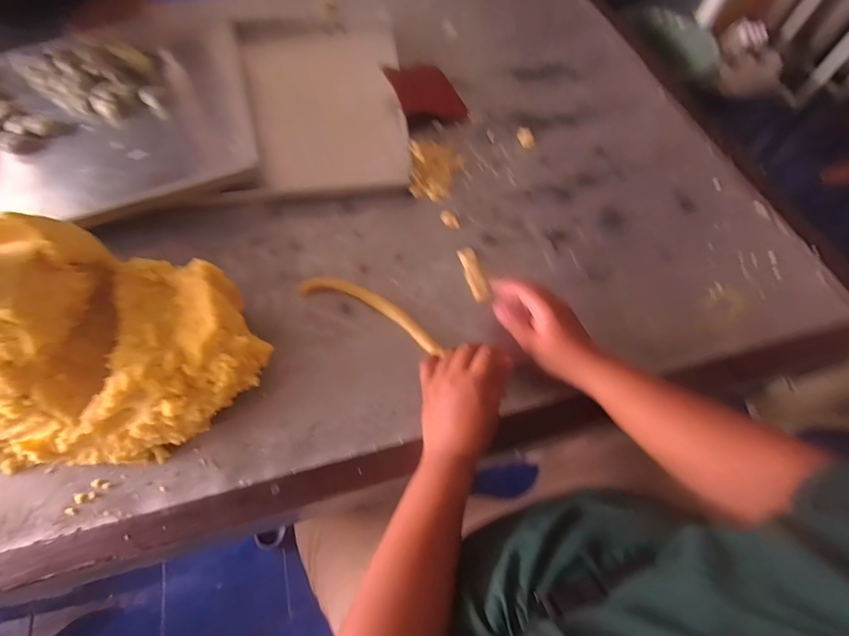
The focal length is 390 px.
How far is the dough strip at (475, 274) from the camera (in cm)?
57.4
